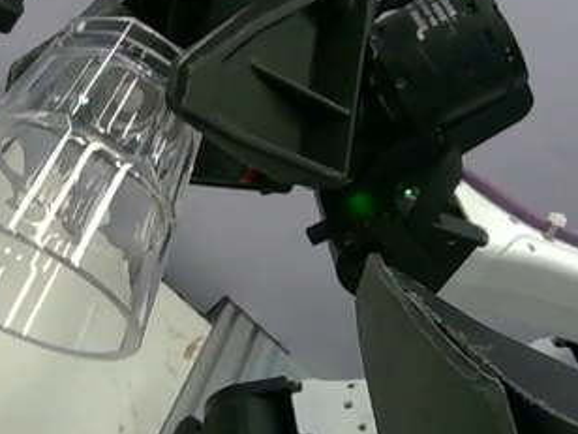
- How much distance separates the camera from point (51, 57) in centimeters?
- 18.6 cm.
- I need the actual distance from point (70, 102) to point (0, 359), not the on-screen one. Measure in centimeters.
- 44.6 cm.
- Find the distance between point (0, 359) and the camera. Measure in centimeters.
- 56.2 cm.
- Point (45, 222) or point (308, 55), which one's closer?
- Point (45, 222).
